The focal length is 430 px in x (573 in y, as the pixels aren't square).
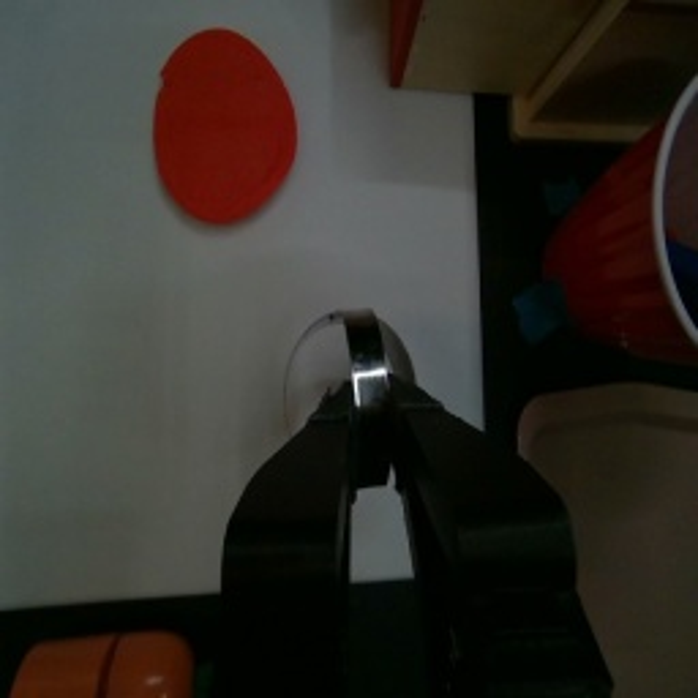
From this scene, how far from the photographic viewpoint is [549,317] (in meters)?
0.215

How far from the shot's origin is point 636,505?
218 millimetres

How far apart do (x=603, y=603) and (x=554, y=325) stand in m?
0.109

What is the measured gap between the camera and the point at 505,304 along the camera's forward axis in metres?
0.215

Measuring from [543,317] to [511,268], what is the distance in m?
0.025

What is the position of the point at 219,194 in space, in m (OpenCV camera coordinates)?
(-0.060, -0.055, 0.200)

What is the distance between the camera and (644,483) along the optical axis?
0.219 metres

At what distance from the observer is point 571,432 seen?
21.6 centimetres

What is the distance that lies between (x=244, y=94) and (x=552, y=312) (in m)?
0.173

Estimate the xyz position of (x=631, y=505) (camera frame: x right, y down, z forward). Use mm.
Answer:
(147, 60, 218)

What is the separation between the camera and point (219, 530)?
199mm

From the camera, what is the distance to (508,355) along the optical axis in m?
0.214

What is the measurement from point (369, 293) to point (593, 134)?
13.3 cm

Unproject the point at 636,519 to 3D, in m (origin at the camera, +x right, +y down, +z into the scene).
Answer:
(0.150, 0.066, 0.218)

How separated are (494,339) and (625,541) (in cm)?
10.4

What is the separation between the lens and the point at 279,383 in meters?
0.205

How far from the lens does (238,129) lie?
20.4 cm

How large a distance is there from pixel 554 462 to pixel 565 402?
0.077ft
